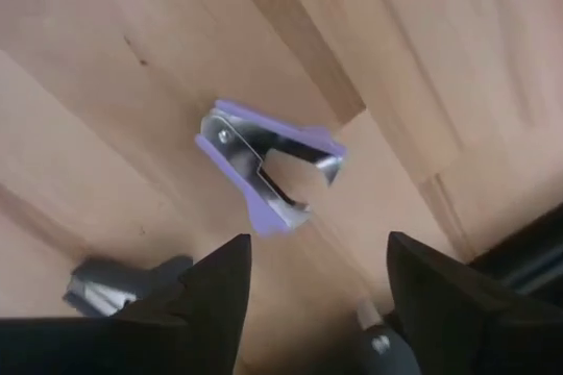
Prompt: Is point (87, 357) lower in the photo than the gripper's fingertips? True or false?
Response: true

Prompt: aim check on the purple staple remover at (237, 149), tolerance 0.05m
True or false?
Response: true

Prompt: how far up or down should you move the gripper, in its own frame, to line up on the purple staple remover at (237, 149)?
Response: up: 0.023m

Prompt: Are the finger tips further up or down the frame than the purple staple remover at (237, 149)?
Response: down

